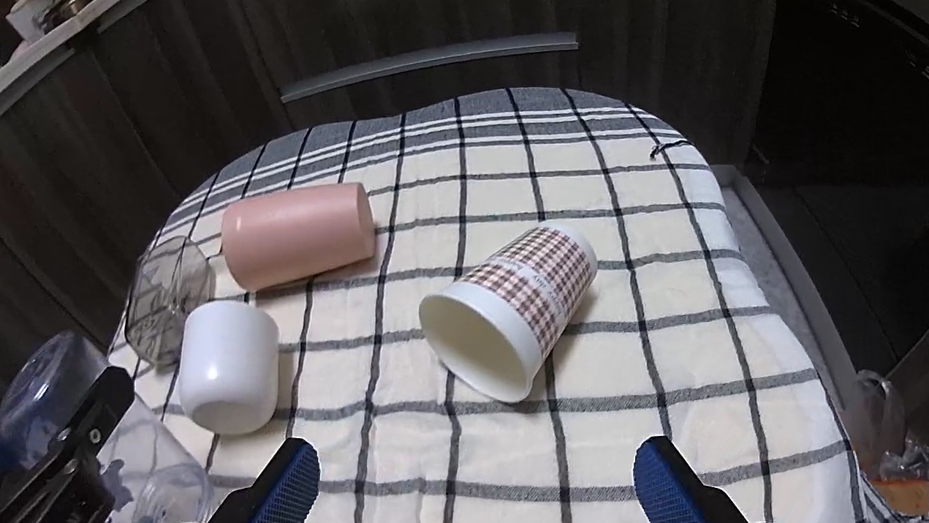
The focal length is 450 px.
Can you estimate how wide the paper cup at pixel 499,318 actually is? Answer in meters.
=> 0.058
The paper cup at pixel 499,318: how long? Answer in meters.
=> 0.103
Between the paper cup at pixel 499,318 and the white cup at pixel 227,381, what's the distance? Answer in meters.
=> 0.155
